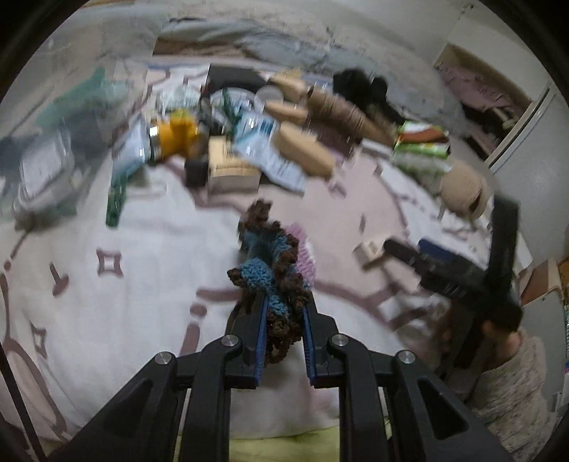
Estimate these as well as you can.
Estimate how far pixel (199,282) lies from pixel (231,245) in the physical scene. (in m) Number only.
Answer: 0.044
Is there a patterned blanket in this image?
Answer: yes
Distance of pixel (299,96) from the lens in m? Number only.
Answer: 0.313
